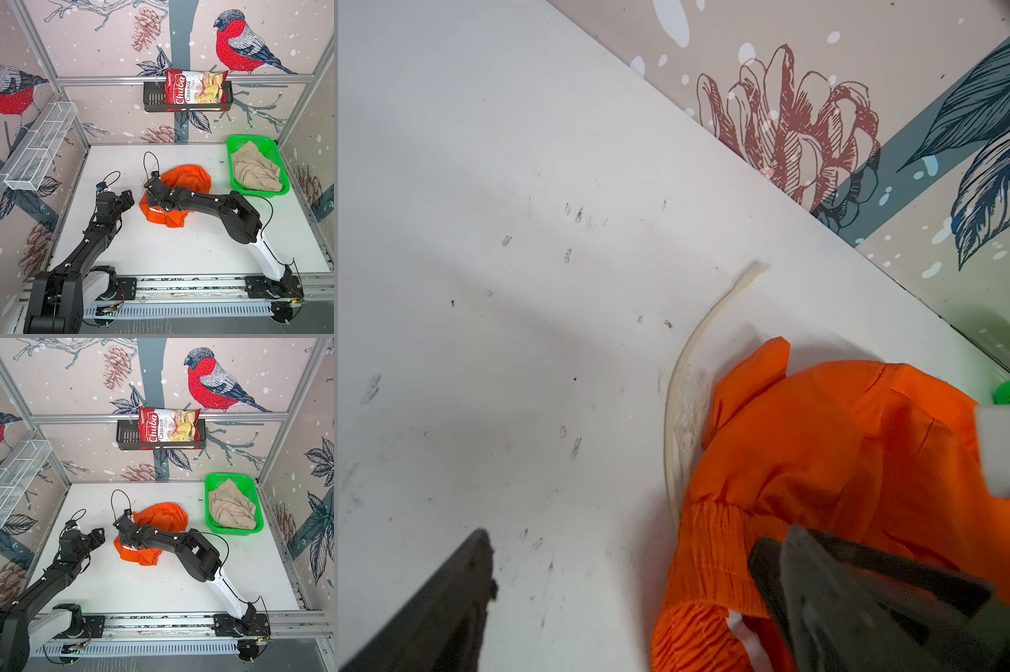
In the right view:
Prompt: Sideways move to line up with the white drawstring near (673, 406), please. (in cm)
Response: That's 2.7 centimeters to the right.

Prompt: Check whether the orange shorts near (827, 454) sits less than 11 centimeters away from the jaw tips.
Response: No

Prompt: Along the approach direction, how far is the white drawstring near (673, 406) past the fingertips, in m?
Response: 0.138 meters forward.

